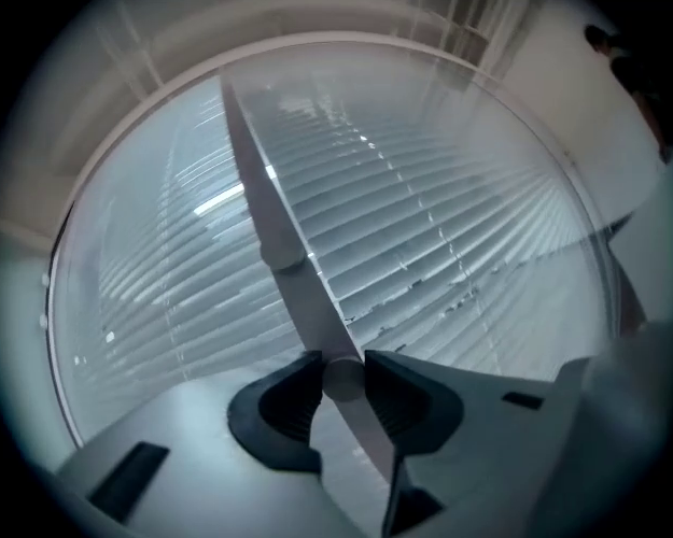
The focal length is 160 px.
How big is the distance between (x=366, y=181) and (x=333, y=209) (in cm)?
5.9

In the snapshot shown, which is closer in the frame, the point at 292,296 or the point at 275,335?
the point at 292,296

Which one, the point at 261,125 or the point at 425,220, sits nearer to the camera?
the point at 425,220

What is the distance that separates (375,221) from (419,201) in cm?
6.7

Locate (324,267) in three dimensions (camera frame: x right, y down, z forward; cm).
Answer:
(-1.1, -0.2, 15.5)

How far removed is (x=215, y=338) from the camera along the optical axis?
135mm

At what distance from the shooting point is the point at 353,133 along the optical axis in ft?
0.679

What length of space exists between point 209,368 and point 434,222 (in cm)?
29.5

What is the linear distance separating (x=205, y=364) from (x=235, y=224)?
6.10 inches

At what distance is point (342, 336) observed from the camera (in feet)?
0.355

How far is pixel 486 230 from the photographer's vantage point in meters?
0.171

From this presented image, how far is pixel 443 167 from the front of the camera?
0.636 feet

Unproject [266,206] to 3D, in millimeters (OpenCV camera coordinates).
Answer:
(-62, -56, 133)

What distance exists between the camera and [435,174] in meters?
0.189

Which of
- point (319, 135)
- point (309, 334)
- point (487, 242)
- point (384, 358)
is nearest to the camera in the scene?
point (384, 358)

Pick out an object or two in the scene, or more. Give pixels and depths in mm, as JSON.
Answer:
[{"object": "thin grey plastic tilt wand", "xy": [318, 317], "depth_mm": 111}]

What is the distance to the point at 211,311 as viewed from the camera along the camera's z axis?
0.141m

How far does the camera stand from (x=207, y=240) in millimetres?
160
